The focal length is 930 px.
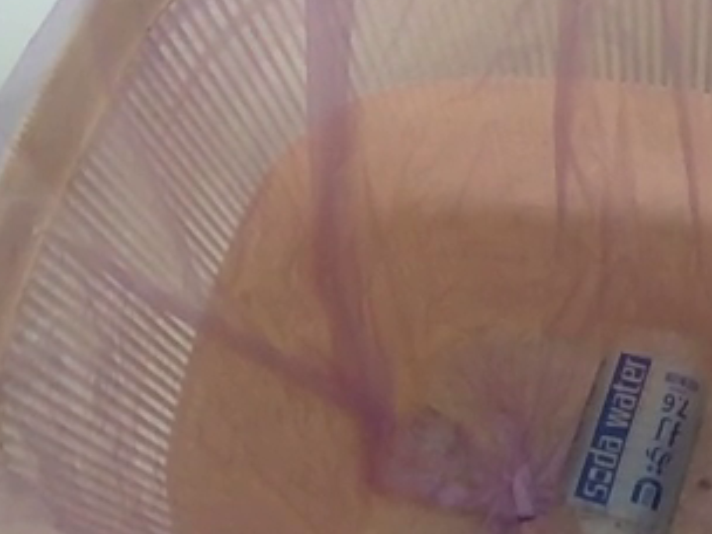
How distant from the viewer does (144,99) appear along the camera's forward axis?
1.031ft

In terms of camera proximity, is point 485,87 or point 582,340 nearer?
point 485,87

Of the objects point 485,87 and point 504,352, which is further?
point 504,352

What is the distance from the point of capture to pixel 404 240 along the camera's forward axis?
451 millimetres

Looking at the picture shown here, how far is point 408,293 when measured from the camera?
0.480m

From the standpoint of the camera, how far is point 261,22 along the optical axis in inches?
13.39

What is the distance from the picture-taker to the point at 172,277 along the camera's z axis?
331 millimetres

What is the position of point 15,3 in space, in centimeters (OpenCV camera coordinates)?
(-21.1, -16.6, 63.5)

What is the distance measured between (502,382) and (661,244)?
13.3cm

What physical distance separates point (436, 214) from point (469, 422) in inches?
5.03

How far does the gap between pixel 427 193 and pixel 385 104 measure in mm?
59

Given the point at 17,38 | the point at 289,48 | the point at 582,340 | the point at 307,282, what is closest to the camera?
the point at 289,48

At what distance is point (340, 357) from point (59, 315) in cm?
18.6

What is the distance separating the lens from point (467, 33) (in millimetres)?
355

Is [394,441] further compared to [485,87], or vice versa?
[394,441]

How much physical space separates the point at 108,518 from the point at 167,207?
0.105m

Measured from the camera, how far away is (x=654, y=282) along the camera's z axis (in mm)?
442

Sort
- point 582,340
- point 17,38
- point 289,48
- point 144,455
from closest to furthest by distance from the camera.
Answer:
1. point 144,455
2. point 289,48
3. point 582,340
4. point 17,38

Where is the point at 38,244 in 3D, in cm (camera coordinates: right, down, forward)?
(-8.7, -0.6, 27.6)

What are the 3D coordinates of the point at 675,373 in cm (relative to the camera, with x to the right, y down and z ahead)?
(15.5, 5.1, 42.9)

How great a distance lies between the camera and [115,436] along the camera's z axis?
0.981 ft

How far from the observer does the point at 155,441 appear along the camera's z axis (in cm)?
31.8

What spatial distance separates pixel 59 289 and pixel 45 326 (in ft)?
0.041
